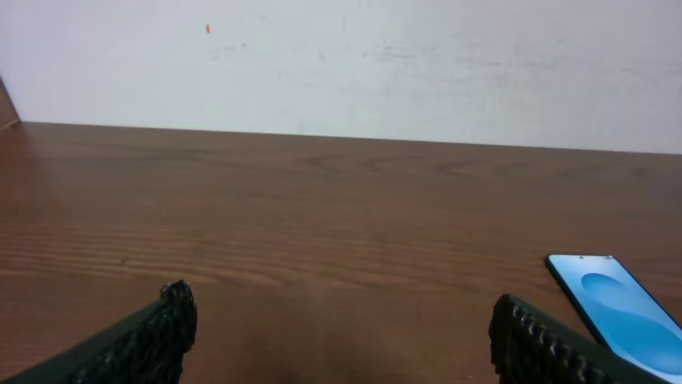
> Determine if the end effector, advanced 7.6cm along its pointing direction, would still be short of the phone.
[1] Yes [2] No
1
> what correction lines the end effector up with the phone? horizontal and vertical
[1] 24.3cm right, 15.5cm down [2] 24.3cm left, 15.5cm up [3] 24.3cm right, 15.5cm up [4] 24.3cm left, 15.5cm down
1
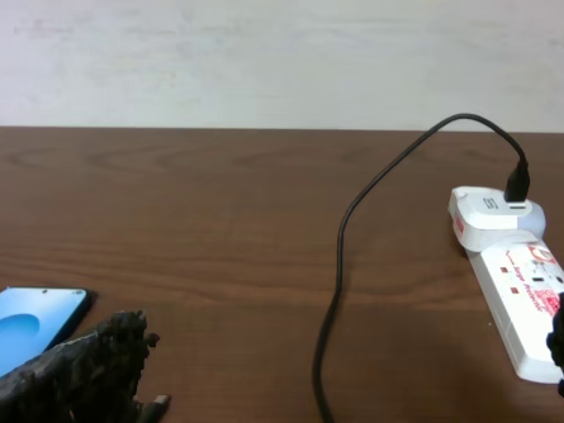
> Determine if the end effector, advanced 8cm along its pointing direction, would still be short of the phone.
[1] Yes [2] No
1
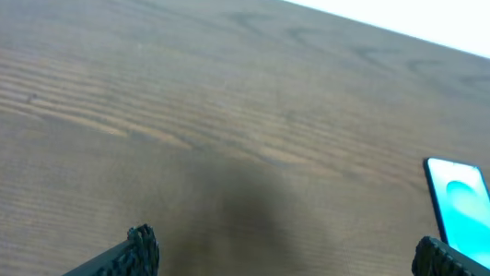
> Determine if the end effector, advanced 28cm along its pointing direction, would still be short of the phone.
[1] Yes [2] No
2
